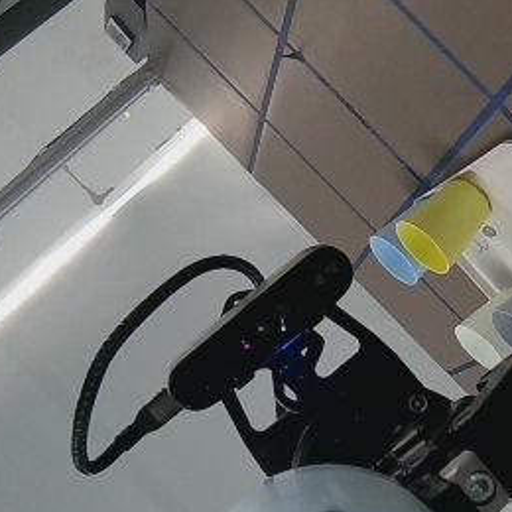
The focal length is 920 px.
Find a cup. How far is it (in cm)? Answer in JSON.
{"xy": [436, 229], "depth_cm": 97.9}
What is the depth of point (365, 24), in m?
0.910
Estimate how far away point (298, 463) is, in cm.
32.8
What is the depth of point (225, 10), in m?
1.133
